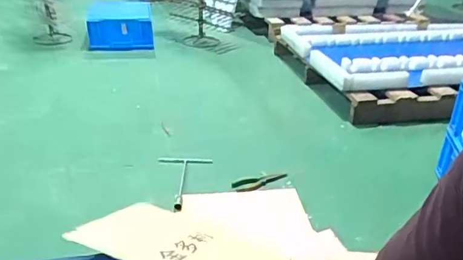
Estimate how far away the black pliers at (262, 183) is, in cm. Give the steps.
Edge pixels: (231, 185), (286, 176)
Real size across the view ≈ 18.6 cm
Size in pixels = √((286 - 231)² + (185 - 176)²) = 56 px
Focal length ≈ 470 px
Distance = focal length · real size / size in pixels = 470 · 18.6 / 56 = 156.1 cm
